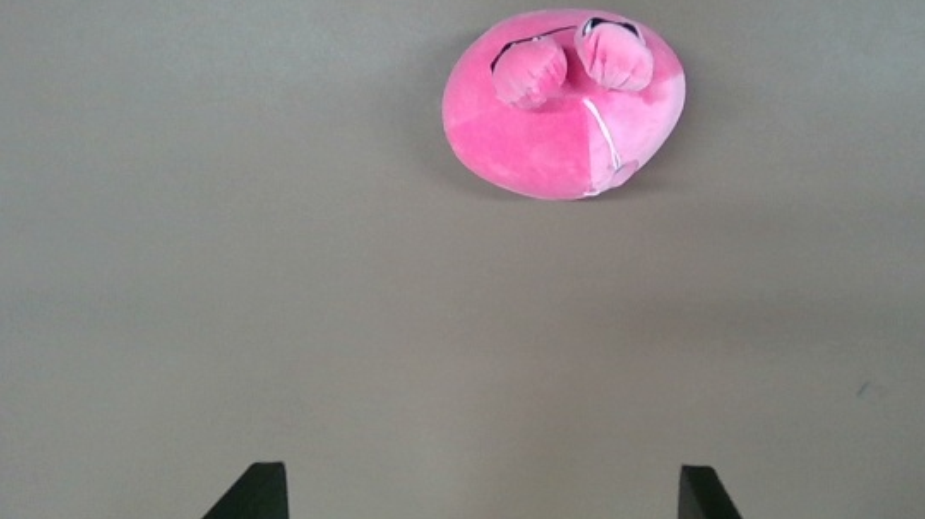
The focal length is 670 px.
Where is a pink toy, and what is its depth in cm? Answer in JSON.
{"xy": [562, 100], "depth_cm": 46.3}
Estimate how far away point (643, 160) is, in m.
0.52
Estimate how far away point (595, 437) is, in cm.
67.7
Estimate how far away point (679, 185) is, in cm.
62.0
